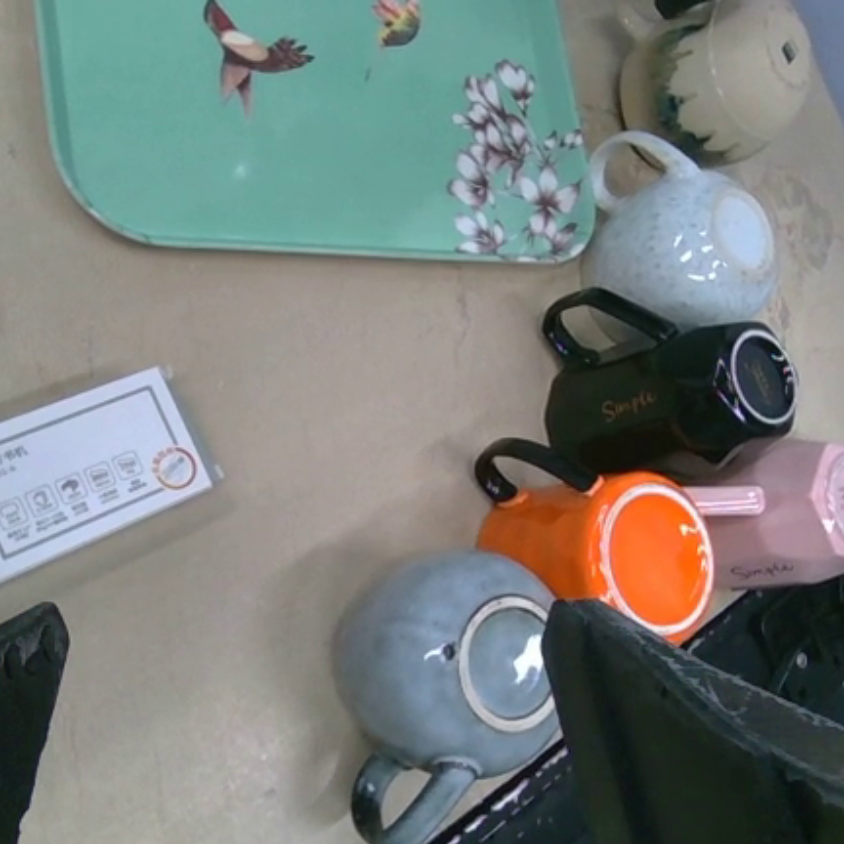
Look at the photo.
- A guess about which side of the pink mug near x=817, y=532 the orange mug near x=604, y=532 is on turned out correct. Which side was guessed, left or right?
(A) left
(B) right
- (A) left
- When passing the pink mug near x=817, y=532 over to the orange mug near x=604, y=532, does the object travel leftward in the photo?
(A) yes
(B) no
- (A) yes
